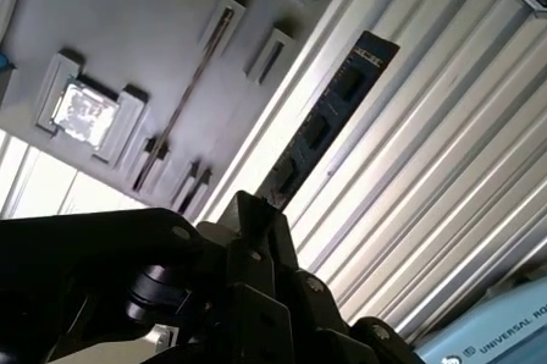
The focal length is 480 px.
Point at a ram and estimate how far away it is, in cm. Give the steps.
Location: (331, 110)
Edges: (268, 198), (382, 39)
Apparent span = sqrt((382 - 268)^2 + (198 - 39)^2) = 196 px
Real span ≈ 5.7 cm
Distance from the camera = focal length * real span / apparent span = 480 * 5.7 / 196 = 14.0 cm
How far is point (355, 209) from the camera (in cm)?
37.4
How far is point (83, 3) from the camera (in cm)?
30.1
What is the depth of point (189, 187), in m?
0.341
